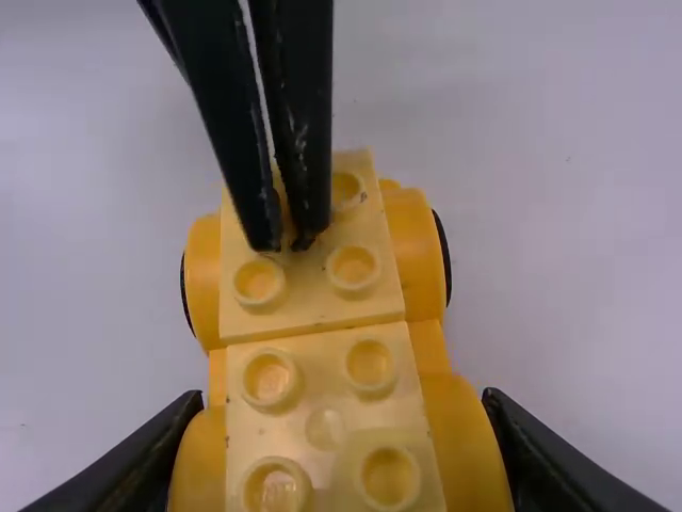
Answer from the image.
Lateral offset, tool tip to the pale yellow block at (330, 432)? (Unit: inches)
0.1 inches left
